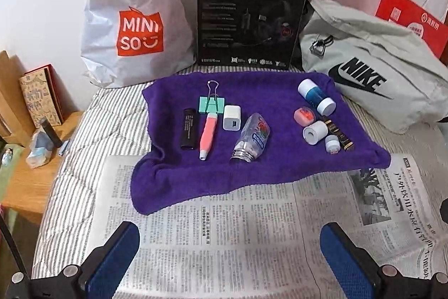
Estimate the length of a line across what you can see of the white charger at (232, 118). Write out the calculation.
Physical size: about 4.0 cm
Endpoints: (232, 105), (232, 131)
Apparent size = 131 - 105 = 26 px
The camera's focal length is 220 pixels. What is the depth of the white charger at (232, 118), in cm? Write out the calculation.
Depth = focal length * physical size / apparent size = 220 * 4.0 / 26 = 33.8 cm
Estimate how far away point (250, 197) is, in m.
0.281
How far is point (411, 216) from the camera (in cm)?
26.2
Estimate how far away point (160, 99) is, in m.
0.339
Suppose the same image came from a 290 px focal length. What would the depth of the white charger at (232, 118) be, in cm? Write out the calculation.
Depth = focal length * physical size / apparent size = 290 * 4.0 / 26 = 44.6 cm
